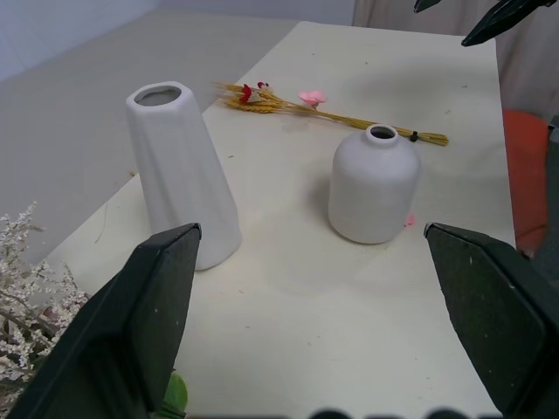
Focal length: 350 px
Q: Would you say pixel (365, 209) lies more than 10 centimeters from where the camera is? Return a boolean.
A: true
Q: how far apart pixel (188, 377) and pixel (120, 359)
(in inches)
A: 7.5 inches
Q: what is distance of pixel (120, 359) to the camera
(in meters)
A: 0.061 meters
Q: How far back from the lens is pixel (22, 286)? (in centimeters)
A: 20.0 centimeters
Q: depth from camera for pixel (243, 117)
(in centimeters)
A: 46.2 centimeters
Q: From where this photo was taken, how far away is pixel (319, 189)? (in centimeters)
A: 35.4 centimeters
